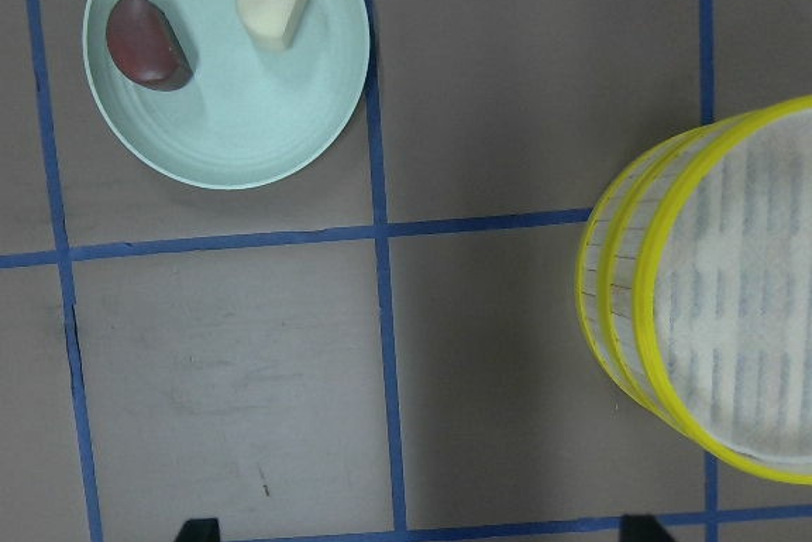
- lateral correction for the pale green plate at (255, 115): left
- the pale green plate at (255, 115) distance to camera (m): 0.479
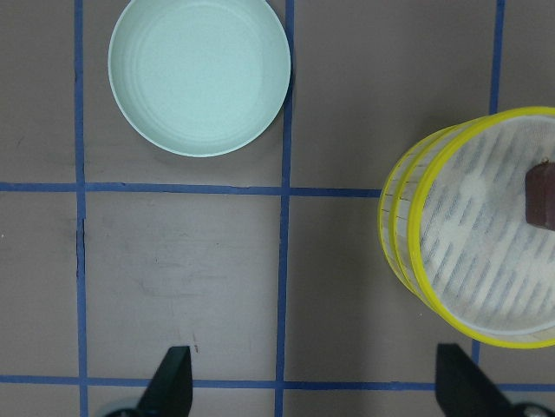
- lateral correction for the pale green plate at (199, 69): left
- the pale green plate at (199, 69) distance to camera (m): 0.463
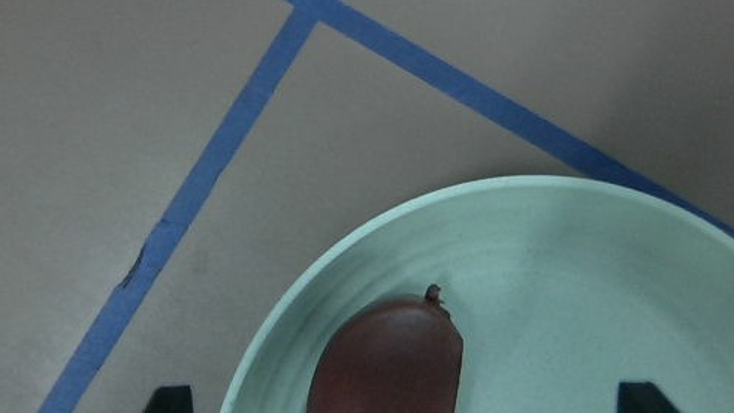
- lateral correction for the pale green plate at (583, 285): right
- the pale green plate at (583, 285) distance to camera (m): 0.229
